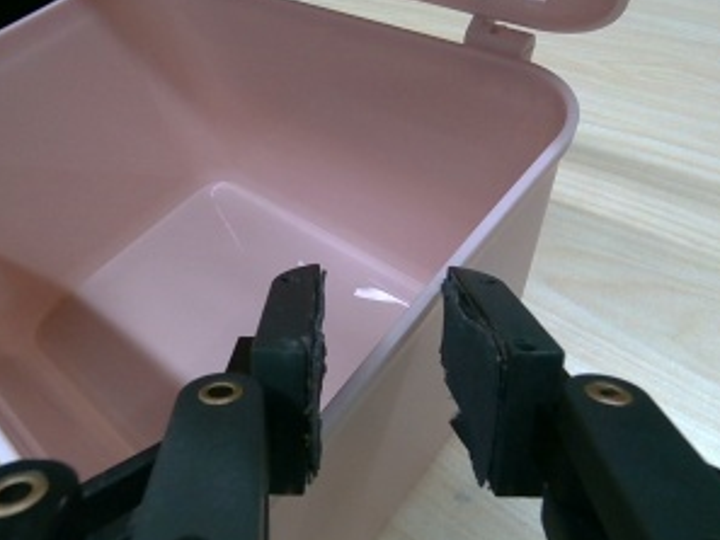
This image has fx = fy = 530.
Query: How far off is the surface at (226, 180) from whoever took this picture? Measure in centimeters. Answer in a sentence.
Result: The range from the camera to the surface at (226, 180) is 31.2 cm.
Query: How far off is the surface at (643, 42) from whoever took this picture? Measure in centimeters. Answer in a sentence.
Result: The range from the camera to the surface at (643, 42) is 37.4 cm.
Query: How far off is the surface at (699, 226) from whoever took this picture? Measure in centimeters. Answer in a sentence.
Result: The range from the camera to the surface at (699, 226) is 27.0 cm.
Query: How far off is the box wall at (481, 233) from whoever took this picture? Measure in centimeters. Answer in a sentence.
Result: The range from the camera to the box wall at (481, 233) is 11.5 cm.
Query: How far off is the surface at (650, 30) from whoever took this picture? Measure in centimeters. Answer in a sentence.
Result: The range from the camera to the surface at (650, 30) is 38.3 cm.
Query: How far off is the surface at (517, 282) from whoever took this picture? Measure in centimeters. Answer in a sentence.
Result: The range from the camera to the surface at (517, 282) is 18.2 cm.
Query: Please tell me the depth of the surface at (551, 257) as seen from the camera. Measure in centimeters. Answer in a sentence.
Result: The range from the camera to the surface at (551, 257) is 26.7 cm.
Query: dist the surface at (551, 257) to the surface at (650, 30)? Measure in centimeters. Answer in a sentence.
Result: distance from the surface at (551, 257) to the surface at (650, 30) is roughly 23.1 cm
